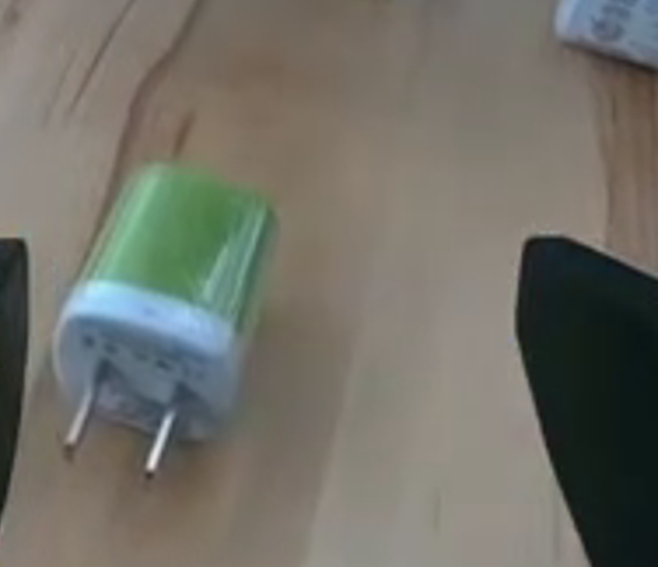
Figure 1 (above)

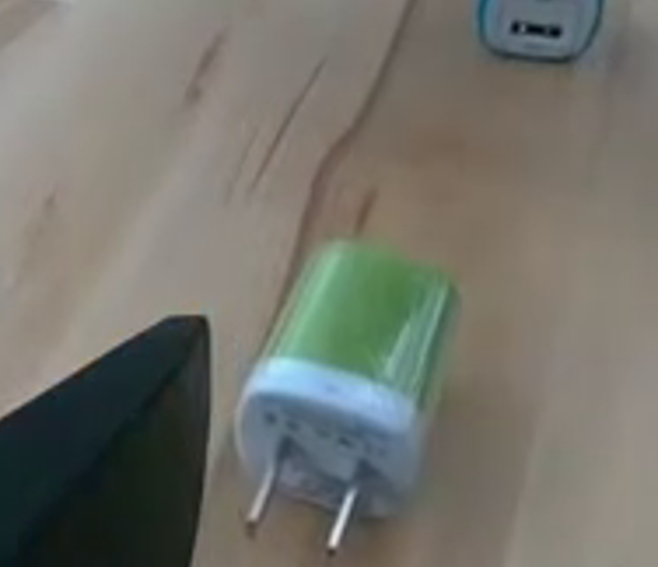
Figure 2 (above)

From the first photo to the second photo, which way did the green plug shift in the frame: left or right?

Right.

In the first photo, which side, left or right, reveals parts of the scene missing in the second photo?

Right.

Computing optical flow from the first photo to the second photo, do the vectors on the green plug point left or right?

Right.

